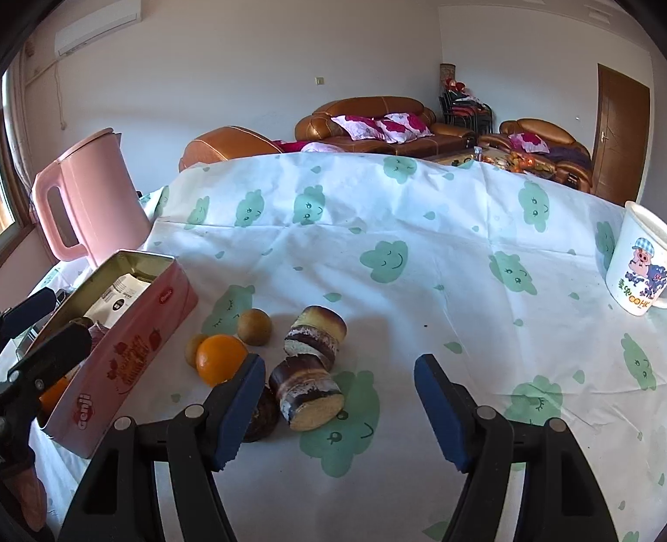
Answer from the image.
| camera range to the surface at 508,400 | 12.1 cm |
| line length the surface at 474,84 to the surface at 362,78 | 195.3 cm |
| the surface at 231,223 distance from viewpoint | 35.5 cm |
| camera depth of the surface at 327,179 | 33.2 cm |
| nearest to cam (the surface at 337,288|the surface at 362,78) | The surface at 337,288 |
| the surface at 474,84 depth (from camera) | 294.1 cm |
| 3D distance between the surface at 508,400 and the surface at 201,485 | 16.1 cm |
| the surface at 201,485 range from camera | 4.1 cm |
